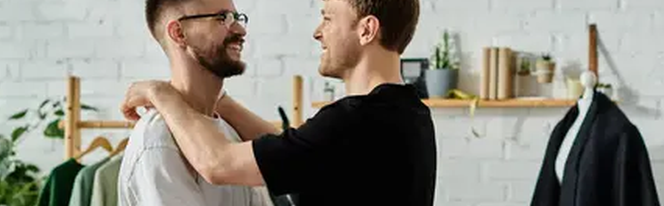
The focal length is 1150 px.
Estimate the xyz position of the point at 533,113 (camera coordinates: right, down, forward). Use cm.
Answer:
(72, 4, 412)

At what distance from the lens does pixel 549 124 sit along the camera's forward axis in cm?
411

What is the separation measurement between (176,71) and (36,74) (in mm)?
2492

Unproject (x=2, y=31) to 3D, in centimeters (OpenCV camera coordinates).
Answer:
(-138, -30, 480)

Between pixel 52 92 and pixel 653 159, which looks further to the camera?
pixel 52 92

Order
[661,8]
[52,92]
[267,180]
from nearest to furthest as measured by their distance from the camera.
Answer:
[267,180] < [661,8] < [52,92]

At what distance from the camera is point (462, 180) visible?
4201 mm

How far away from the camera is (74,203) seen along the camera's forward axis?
3854mm

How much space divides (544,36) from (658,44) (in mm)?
383

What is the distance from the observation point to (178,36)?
7.85 feet

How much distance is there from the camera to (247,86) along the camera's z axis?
4448mm

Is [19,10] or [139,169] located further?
[19,10]

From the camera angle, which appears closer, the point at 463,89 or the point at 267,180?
the point at 267,180

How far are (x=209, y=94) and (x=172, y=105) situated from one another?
0.19 meters

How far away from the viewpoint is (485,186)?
164 inches

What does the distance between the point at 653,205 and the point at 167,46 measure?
1.81 m

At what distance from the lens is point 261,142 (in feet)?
6.85

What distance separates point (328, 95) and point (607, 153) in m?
1.12

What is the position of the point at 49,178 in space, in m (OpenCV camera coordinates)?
(-0.99, 0.27, 4.01)

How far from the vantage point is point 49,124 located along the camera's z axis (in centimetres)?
463

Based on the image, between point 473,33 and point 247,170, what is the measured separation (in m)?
2.23

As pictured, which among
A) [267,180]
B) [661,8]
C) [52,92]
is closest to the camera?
[267,180]

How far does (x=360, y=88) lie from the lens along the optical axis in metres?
2.19
